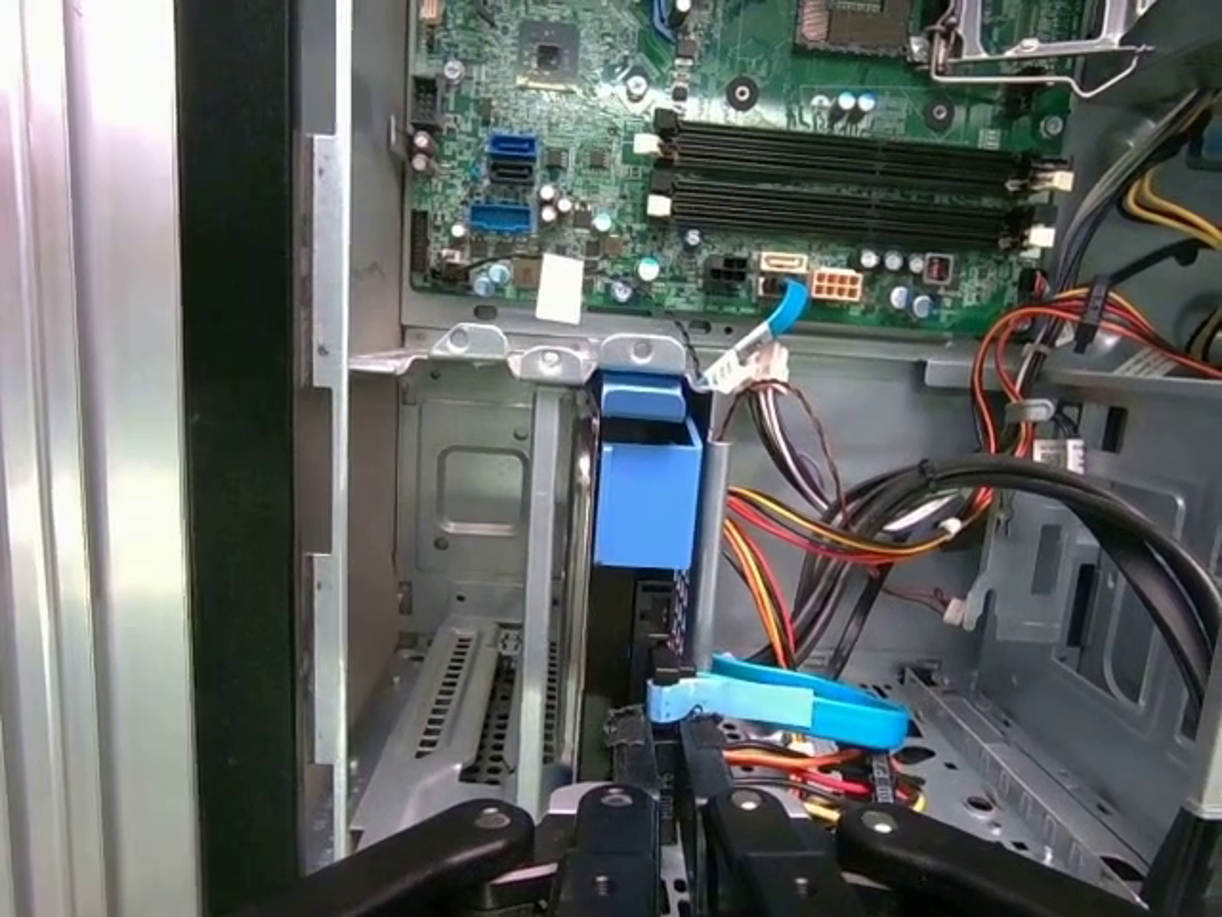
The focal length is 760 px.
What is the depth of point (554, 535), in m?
0.167
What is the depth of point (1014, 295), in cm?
29.9
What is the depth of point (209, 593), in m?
0.140
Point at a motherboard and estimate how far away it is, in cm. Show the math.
Location: (697, 153)
Endpoints: (407, 154), (1066, 169)
Size in the image = sqrt((1066 - 407)^2 + (169 - 154)^2) = 659 px
True size ≈ 24.1 cm
Distance from the camera = focal length * true size / size in the image = 760 * 24.1 / 659 = 27.8 cm
